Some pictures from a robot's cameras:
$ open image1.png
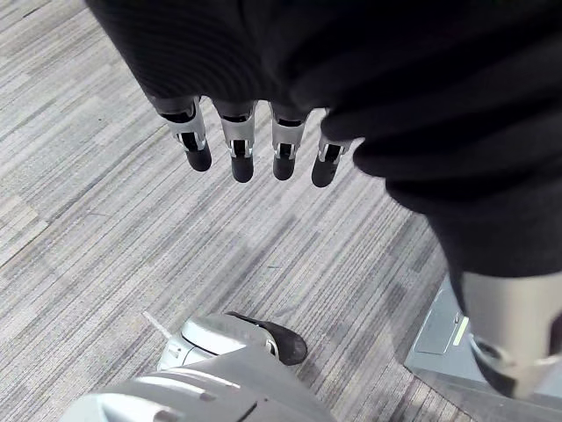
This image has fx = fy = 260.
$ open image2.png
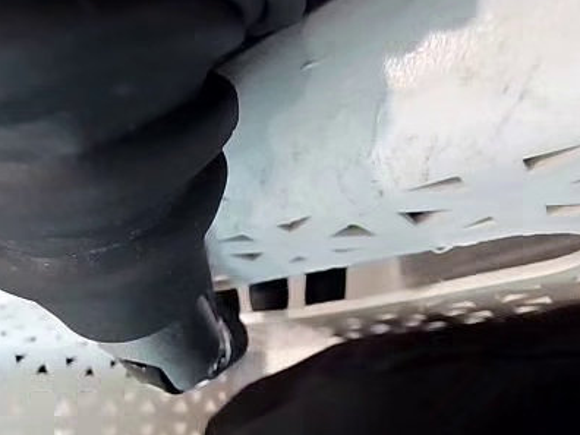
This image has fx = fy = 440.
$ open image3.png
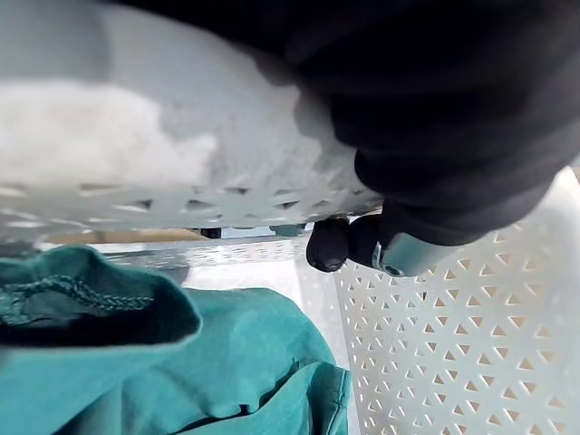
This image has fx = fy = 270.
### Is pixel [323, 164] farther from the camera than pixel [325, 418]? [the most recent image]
No.

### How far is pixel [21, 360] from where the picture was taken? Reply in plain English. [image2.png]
Pixel [21, 360] has a depth from the camera of 17.9 cm.

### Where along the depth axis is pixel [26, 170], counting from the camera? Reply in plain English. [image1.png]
The z-distance from the camera to pixel [26, 170] is 63.6 cm.

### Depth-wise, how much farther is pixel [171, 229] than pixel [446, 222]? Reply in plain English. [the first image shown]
The depth of pixel [171, 229] exceeds that of pixel [446, 222] by 53.3 cm.

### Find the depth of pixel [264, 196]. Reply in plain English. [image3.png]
The camera is separated from pixel [264, 196] by 8.7 cm.

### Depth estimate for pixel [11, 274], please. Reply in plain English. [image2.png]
Pixel [11, 274] appears at a camera distance of 6.9 cm.

